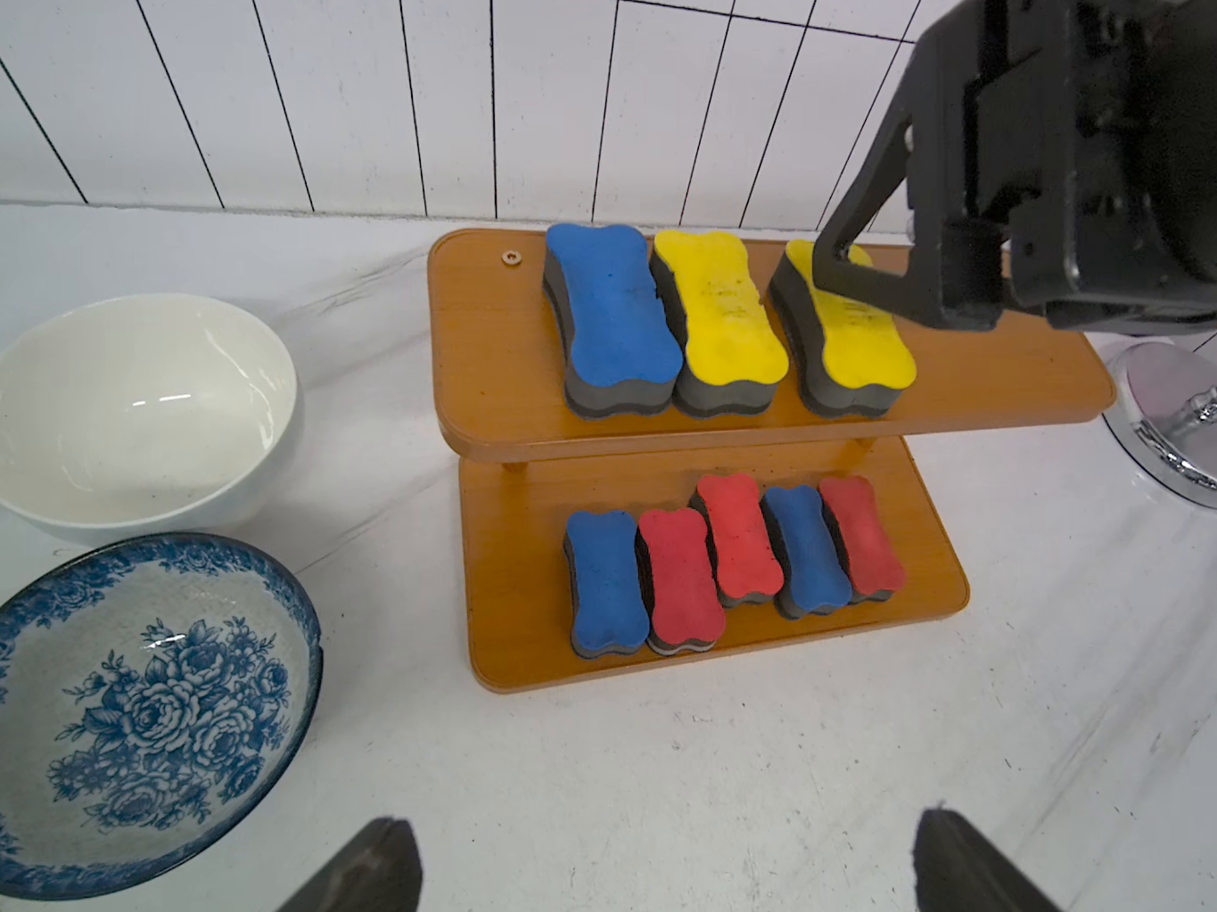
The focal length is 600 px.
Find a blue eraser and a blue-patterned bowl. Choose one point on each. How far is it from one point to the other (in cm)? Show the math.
Blue eraser: pixel (610, 615), depth ≈ 28.9 cm
Blue-patterned bowl: pixel (116, 719), depth ≈ 24.3 cm
Offset across the image ≈ 20.1 cm
Depth offset = 28.9 − 24.3 = 4.6 cm
Distance = √(offset across the image² + depth offset²) = √(20.1² + 4.6²) = 20.6 cm
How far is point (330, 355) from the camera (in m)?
0.361
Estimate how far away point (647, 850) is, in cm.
27.2
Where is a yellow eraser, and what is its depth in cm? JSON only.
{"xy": [735, 348], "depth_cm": 20.5}
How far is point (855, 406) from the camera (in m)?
0.220
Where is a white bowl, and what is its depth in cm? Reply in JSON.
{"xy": [134, 425], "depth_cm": 29.5}
